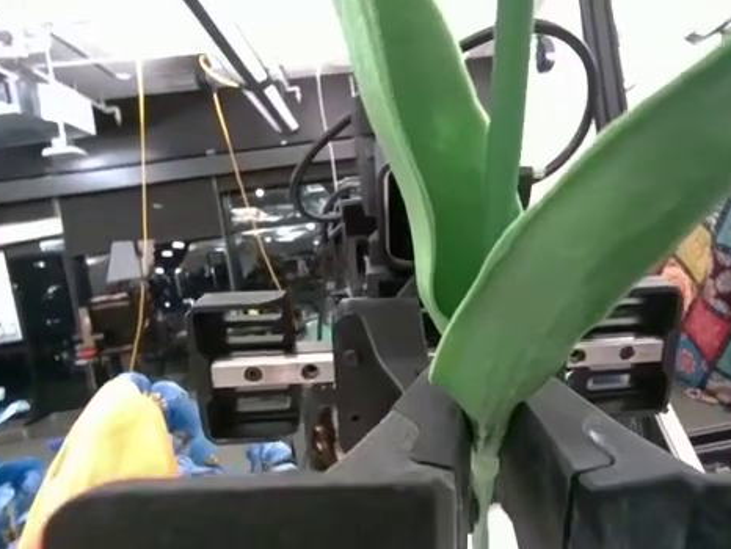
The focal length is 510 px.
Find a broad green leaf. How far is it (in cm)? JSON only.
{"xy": [672, 159], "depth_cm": 6.4}
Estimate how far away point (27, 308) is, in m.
4.279
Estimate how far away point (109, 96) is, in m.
4.304
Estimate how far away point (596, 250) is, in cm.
7.0
